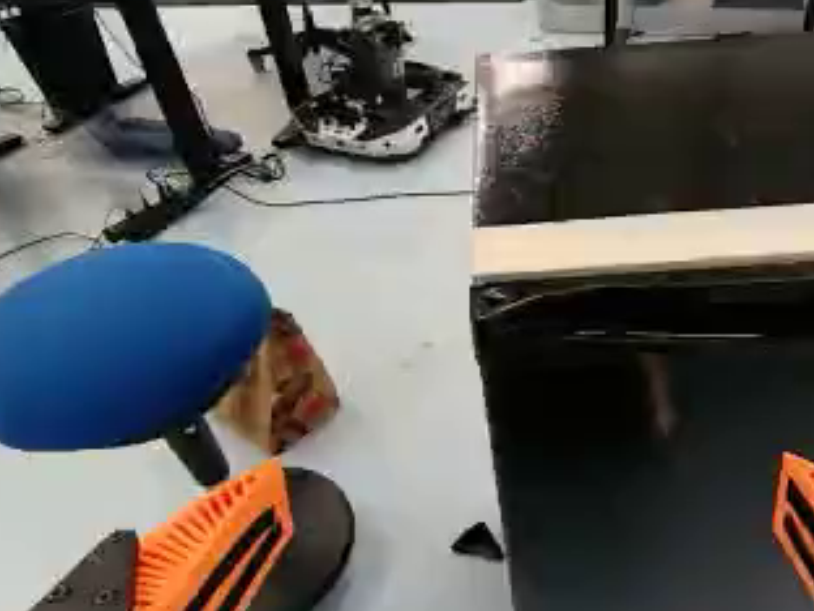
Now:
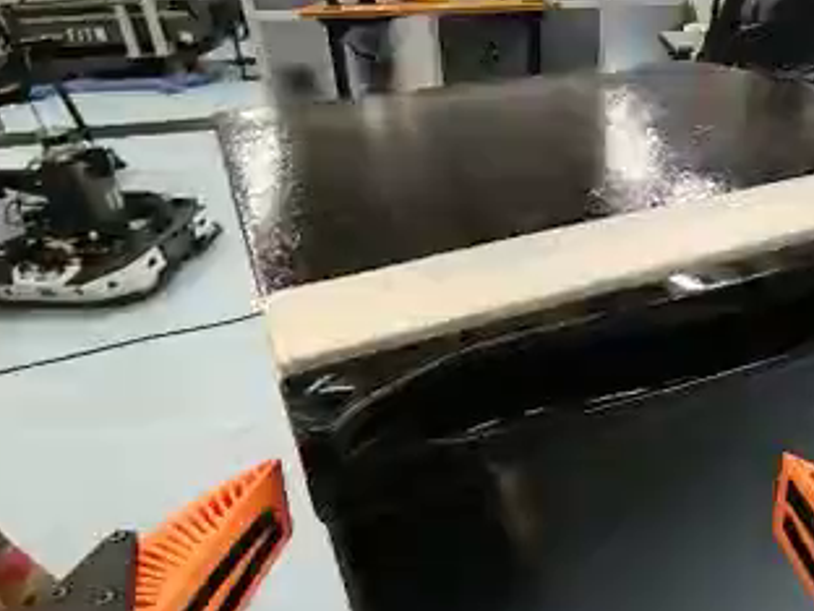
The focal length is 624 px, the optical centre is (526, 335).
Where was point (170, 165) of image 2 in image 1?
[448, 35]
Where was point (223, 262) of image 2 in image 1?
[474, 136]
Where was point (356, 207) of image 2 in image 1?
[550, 168]
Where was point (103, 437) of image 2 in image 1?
[365, 270]
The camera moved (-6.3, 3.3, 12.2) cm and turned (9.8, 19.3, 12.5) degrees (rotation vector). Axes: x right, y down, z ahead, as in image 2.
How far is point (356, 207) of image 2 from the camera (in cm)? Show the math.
Same point in image 1: (550, 168)
Lens distortion: small
With the camera's turn undone = (550, 168) rotated by (-9.8, -19.3, -12.5) degrees = (311, 295)
Shift in y = 295 - 207 = 88 px
Pixels from centre = 295 - 335 = -40 px
Depth = (focal length * move down - pixels from centre * move ahead) / shift = (624 * 3.3 - (-40) * 12.2) / 88 = (2059.2 - (-488)) / 88 = 2547.2 / 88 = 28.9 cm
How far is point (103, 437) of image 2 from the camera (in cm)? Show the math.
Same point in image 1: (365, 270)
Lens distortion: small
With the camera's turn undone = (365, 270) rotated by (-9.8, -19.3, -12.5) degrees = (109, 444)
Shift in y = 444 - 437 = 7 px, too small to triangulate
Depth by eye ≈ 134.5 cm
